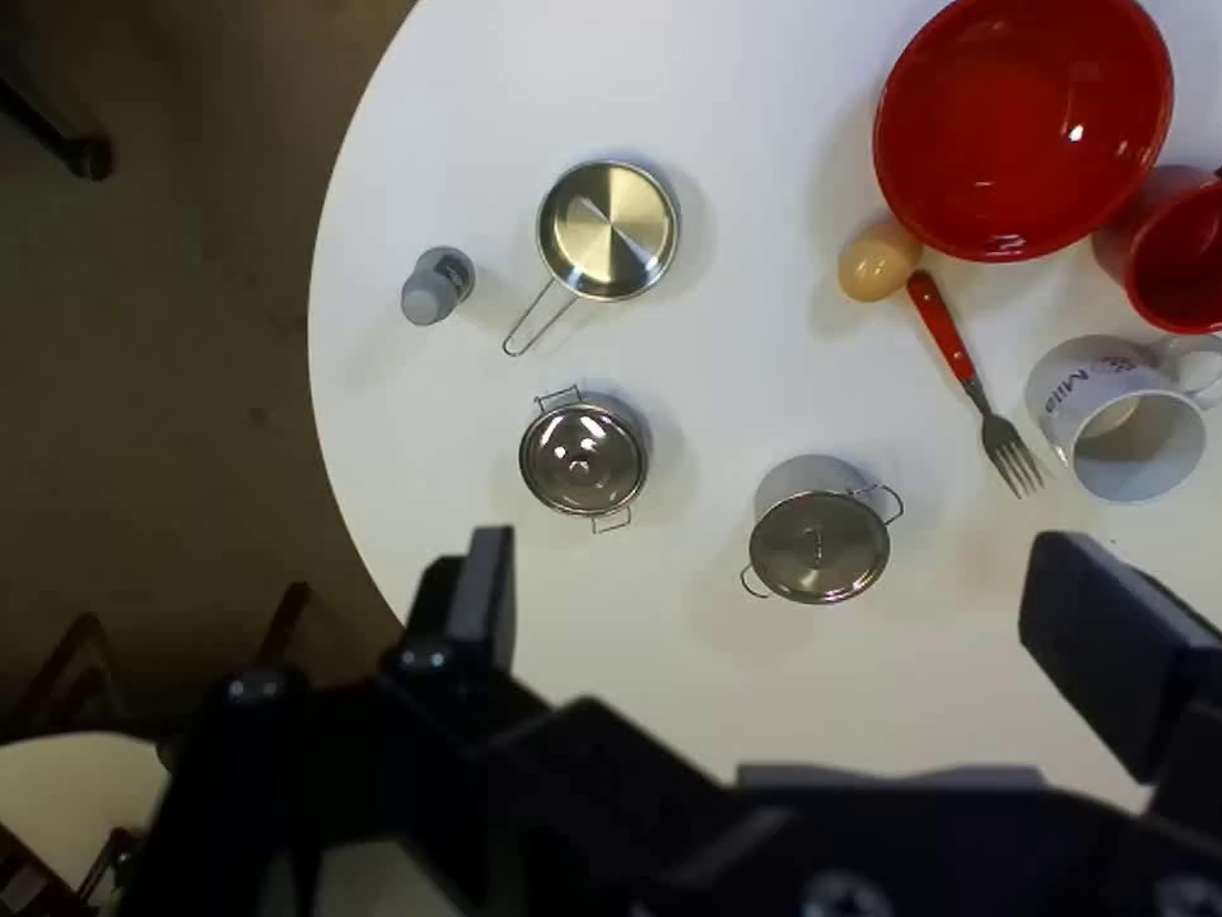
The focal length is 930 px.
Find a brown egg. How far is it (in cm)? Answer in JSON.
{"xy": [878, 260], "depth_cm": 58.9}
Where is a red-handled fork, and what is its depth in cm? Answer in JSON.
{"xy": [945, 330], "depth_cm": 62.4}
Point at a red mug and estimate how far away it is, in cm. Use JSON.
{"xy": [1195, 247], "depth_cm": 58.7}
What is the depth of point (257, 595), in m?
1.898
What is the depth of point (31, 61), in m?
1.449
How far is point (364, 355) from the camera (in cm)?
75.0
